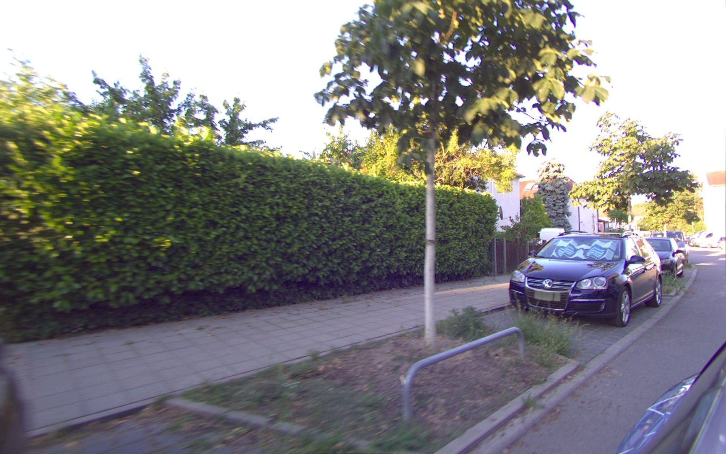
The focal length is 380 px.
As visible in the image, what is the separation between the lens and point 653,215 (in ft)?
66.6

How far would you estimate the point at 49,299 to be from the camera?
4545 millimetres

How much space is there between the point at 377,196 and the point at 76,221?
5.48 meters

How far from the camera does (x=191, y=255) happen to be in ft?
17.8

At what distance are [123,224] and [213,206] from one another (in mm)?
1162

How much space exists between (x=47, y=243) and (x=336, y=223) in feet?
14.0

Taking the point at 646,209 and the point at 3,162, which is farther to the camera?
the point at 646,209

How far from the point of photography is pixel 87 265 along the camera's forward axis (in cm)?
478

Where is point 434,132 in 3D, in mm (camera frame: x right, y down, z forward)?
(820, -929, 4033)

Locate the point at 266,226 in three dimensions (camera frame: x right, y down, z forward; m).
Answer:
(-1.53, 0.07, 6.26)

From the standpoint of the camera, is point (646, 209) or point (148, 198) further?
point (646, 209)

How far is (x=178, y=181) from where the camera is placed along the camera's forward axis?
17.6 feet

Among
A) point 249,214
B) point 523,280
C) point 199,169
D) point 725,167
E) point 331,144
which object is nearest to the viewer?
point 199,169

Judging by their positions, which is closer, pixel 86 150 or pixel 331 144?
pixel 86 150

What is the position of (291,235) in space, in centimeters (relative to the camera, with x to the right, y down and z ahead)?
(-116, 21, 658)

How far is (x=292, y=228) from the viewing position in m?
6.58

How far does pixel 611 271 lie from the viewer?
5.79 meters

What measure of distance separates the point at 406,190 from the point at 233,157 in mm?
4154

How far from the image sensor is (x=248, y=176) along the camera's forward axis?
20.0 ft

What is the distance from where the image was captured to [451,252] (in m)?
9.95

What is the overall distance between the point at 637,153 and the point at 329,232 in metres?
9.85

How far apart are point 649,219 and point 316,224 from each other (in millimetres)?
21293

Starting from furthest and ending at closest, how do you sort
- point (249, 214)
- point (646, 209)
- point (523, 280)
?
1. point (646, 209)
2. point (523, 280)
3. point (249, 214)
